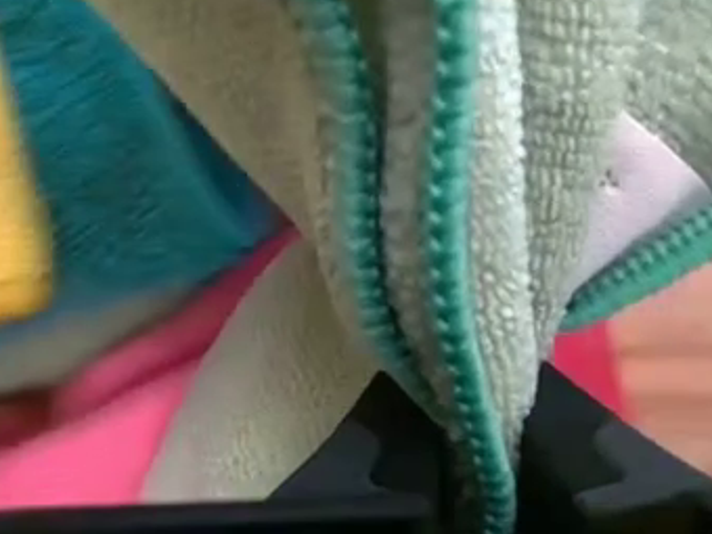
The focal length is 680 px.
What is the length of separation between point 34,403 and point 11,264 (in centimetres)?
5.5

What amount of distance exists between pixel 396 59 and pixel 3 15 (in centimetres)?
13.8

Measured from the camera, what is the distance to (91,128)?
0.576ft

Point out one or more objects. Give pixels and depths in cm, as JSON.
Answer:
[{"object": "pale green towel", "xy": [503, 141], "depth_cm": 7.4}]

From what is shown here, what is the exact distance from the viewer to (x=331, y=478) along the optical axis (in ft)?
0.206

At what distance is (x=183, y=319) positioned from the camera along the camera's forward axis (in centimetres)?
19.7

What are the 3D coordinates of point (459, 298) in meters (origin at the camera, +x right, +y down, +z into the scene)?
(0.012, 0.003, 0.076)

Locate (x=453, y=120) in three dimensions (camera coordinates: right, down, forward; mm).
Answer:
(11, -16, 72)

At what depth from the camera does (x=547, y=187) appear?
80 millimetres

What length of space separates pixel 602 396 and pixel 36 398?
172 millimetres

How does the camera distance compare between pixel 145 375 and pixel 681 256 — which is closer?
pixel 681 256

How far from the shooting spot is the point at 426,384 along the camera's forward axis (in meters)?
0.081

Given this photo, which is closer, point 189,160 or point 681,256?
point 681,256

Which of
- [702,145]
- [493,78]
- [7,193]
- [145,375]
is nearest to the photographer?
[493,78]

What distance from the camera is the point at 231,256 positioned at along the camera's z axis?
0.613 feet

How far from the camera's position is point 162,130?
0.573 ft

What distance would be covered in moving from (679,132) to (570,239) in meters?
0.034

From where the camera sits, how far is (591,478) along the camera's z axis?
0.198ft
